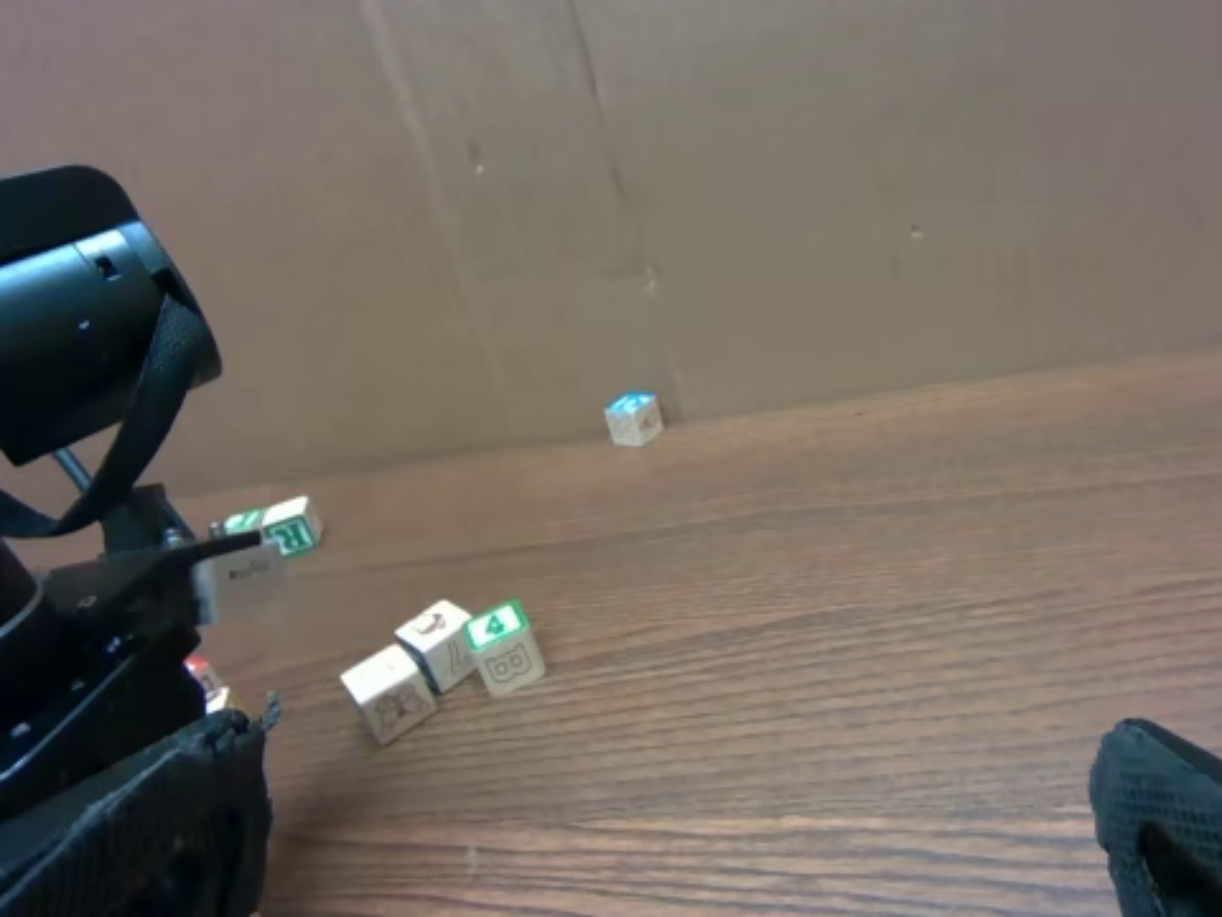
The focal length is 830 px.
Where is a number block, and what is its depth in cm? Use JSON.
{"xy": [500, 640], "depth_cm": 39.5}
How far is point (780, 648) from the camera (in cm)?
38.6
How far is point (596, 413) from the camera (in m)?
0.669
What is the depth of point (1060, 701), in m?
0.320
